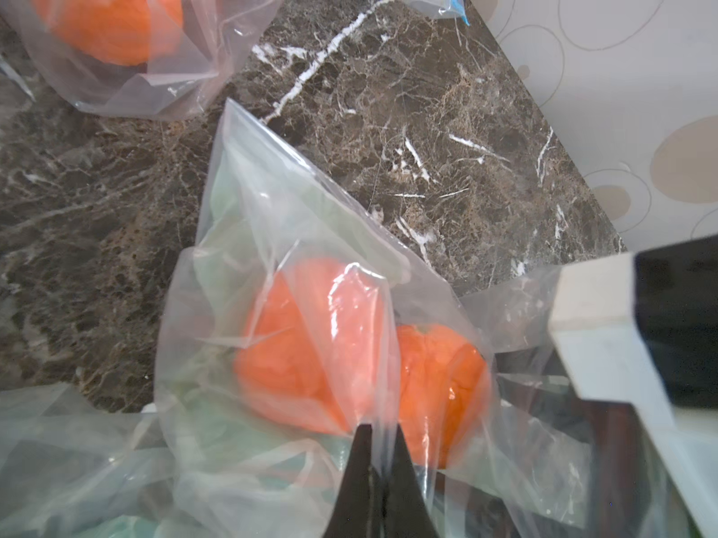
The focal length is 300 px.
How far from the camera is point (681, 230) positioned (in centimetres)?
39.8

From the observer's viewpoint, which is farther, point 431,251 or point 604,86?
point 604,86

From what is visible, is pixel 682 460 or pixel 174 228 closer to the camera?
pixel 682 460

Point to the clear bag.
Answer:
(276, 224)

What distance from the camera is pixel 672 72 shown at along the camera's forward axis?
0.324 m

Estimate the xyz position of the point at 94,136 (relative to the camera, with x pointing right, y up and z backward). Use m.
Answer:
(-0.136, 0.064, -0.165)

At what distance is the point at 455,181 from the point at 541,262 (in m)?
0.126

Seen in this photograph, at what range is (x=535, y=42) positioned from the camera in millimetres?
393

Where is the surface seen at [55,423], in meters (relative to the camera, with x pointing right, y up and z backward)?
(-0.126, -0.060, -0.134)

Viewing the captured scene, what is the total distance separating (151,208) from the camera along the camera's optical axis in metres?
0.168

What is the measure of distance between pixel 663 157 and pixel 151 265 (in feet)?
1.845

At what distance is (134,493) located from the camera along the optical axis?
5.47 inches

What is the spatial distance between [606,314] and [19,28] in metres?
0.276

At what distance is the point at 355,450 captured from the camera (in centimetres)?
8.1

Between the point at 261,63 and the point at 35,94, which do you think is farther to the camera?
the point at 261,63

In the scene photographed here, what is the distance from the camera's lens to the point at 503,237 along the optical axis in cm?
28.6

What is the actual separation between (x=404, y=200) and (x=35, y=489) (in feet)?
0.796

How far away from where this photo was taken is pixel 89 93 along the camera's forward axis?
16.6 cm
